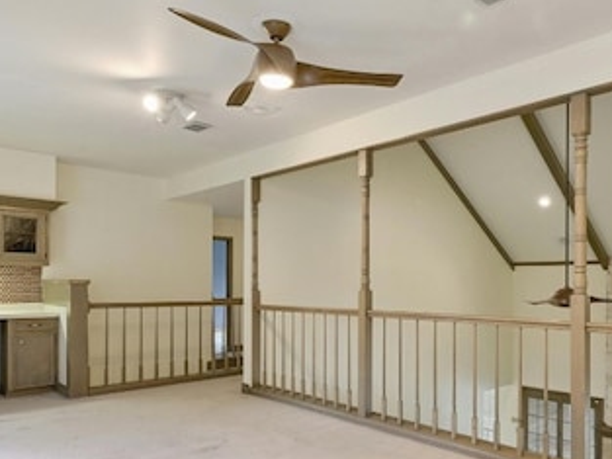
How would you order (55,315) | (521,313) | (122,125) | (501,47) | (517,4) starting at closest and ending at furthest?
1. (517,4)
2. (501,47)
3. (122,125)
4. (55,315)
5. (521,313)

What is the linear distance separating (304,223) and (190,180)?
1.58 metres

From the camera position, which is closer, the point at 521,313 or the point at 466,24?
the point at 466,24

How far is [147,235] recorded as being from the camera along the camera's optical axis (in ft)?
24.5

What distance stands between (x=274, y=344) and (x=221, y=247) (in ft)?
10.5

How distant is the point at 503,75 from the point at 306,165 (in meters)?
2.23

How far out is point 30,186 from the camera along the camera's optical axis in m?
6.47

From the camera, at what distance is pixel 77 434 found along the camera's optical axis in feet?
14.6

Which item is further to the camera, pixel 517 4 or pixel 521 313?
pixel 521 313

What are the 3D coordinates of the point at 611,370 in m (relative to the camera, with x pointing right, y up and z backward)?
(4.00, -1.84, -6.54)

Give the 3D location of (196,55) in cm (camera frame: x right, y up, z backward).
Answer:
(-64, 105, -366)

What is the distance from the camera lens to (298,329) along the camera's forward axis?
642cm

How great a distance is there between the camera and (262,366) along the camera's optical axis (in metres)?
5.96

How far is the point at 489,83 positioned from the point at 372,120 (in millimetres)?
1177

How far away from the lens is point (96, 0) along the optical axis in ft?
10.1

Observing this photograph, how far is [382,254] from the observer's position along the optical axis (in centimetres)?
683

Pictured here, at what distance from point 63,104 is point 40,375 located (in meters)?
3.02

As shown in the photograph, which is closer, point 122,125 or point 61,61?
point 61,61

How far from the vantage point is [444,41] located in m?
3.30

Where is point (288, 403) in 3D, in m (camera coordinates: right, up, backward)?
(-0.15, -1.70, -5.26)

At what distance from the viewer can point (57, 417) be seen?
200 inches

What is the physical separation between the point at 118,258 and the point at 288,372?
8.40 ft

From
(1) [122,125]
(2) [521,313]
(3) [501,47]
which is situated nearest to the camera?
(3) [501,47]
